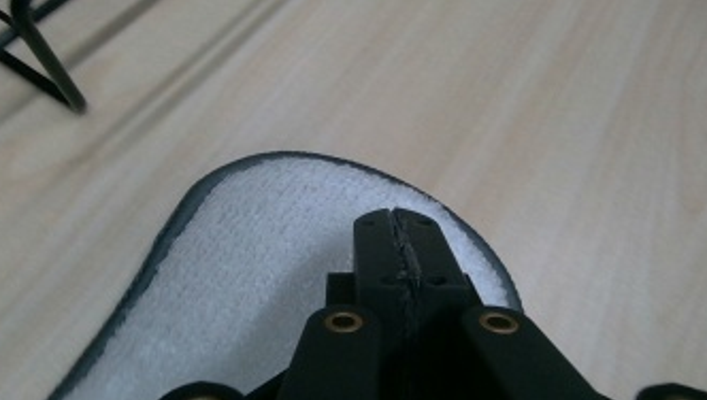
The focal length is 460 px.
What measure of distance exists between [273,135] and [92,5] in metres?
0.08

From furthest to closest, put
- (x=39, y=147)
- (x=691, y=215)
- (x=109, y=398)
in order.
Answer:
(x=691, y=215), (x=39, y=147), (x=109, y=398)

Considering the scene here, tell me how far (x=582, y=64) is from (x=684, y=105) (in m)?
0.04

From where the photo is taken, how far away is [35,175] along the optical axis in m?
0.13

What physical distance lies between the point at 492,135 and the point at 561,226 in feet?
0.13

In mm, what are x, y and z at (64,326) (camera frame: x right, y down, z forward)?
(-73, 32, 114)

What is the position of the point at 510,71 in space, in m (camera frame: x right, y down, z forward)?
(0.059, -0.048, 0.176)

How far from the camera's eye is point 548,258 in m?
0.14

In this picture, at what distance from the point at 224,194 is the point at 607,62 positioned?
0.16 meters

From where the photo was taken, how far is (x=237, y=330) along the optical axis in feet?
0.39

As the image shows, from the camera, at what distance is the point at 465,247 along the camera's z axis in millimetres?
126

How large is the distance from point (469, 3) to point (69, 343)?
0.597ft

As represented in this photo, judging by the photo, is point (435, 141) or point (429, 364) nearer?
point (429, 364)

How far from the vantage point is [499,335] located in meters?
0.07

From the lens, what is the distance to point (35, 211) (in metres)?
0.13

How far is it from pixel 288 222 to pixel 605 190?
108 millimetres

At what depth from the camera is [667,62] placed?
0.19m

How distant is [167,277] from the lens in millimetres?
123

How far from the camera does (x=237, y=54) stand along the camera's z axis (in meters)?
0.16

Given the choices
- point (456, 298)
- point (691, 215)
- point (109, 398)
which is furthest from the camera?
point (691, 215)

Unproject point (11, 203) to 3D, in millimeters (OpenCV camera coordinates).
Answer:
(-95, 1, 126)

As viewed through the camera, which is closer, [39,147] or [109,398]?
[109,398]

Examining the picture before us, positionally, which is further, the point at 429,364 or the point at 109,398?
the point at 109,398
